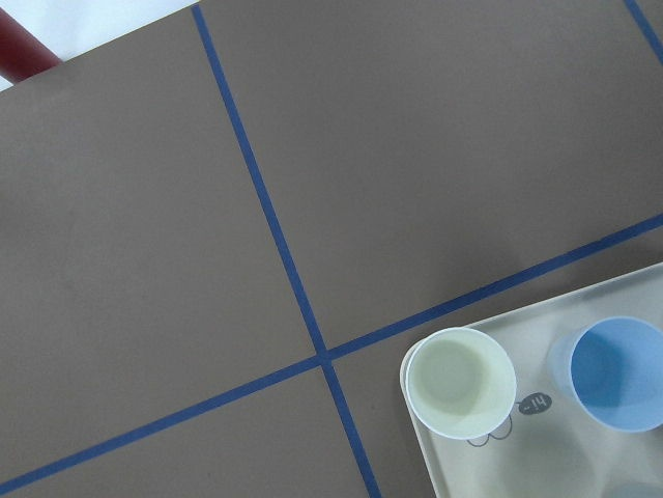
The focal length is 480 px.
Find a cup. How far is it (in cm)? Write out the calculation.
Pixel: (606, 365)
Opposite edges: (604, 319), (604, 425)
Size in the image = 425 − 319 = 106 px
Physical size ≈ 8.0 cm
Distance = focal length × physical size / size in the image = 480 × 8.0 / 106 = 36.2 cm
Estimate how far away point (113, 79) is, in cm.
50.4
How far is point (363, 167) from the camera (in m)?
0.452
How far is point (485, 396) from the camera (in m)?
0.388
